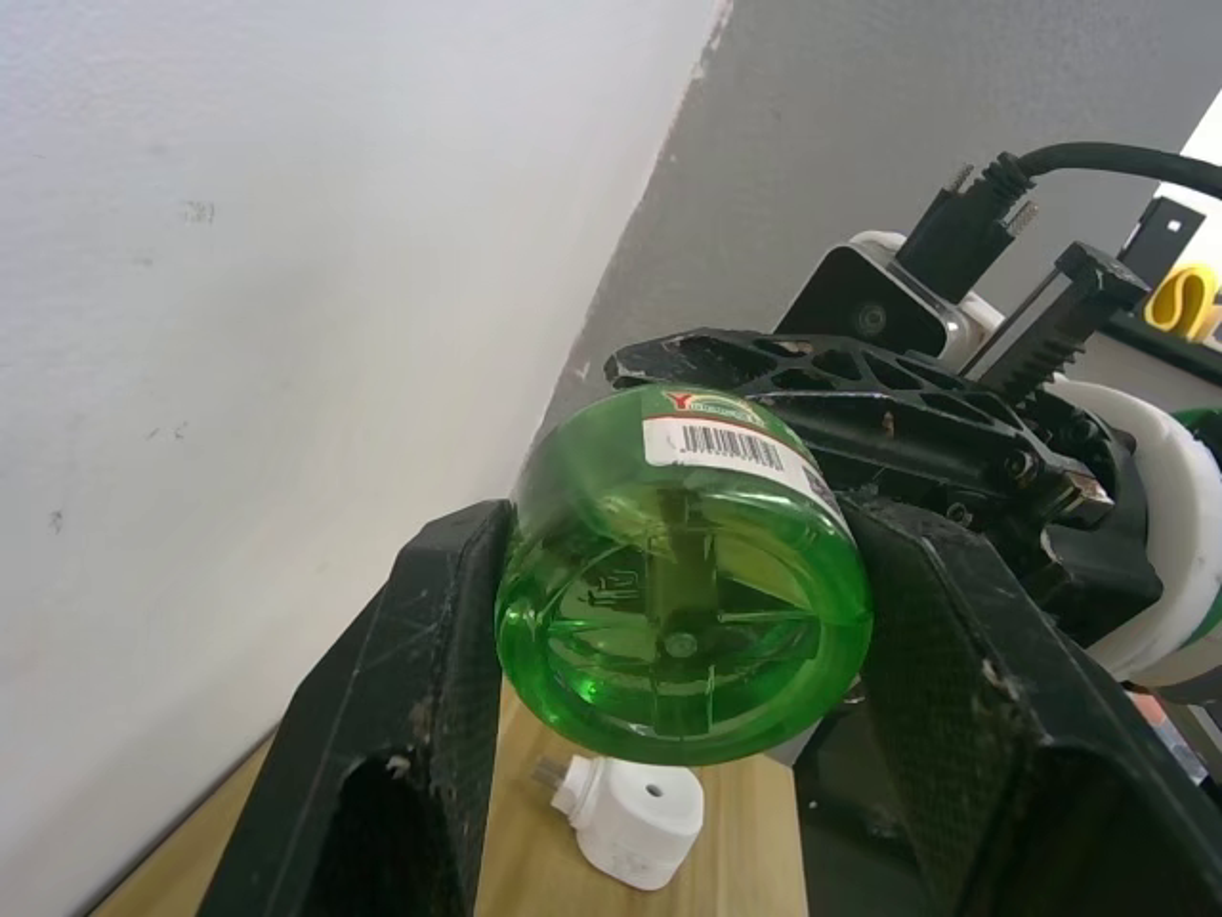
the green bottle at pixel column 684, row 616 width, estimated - 4cm
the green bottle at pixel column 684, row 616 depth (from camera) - 9cm
